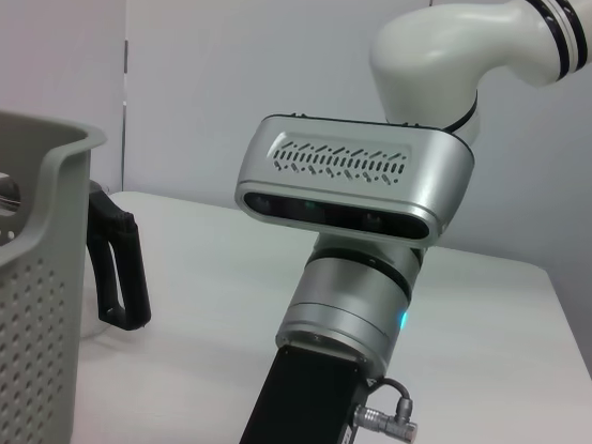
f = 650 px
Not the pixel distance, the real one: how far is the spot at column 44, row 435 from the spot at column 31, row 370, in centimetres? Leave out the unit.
5.0
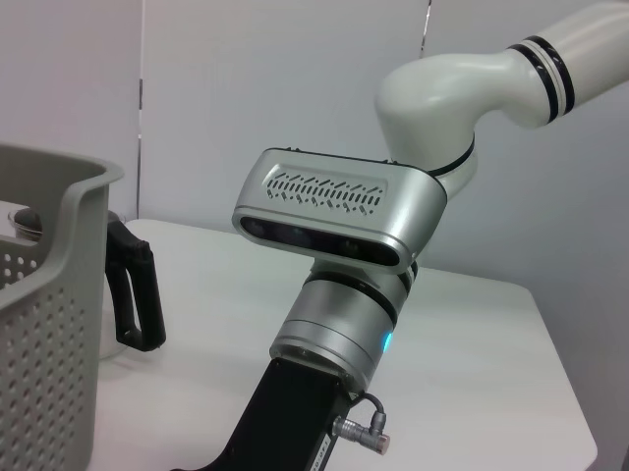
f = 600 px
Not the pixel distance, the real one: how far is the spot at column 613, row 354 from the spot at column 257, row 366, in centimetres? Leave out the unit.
56.4
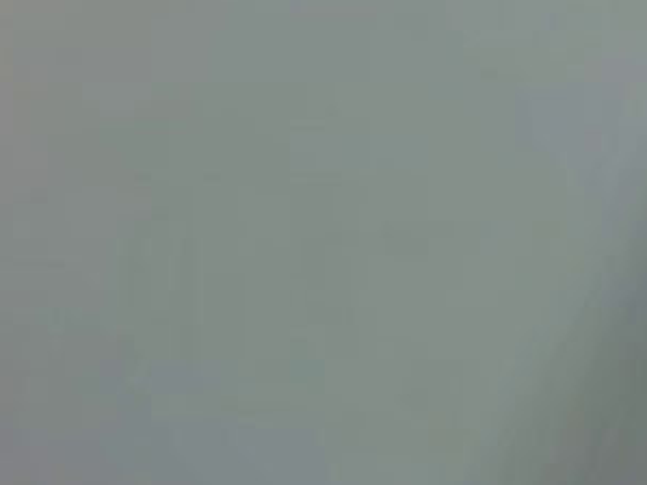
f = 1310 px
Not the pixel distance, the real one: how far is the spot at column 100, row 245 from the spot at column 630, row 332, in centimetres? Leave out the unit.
24.7
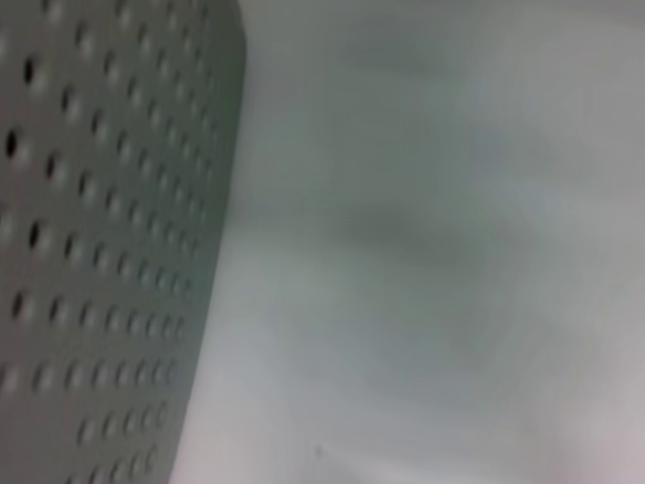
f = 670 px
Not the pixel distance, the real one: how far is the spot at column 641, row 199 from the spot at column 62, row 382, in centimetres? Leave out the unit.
16.3
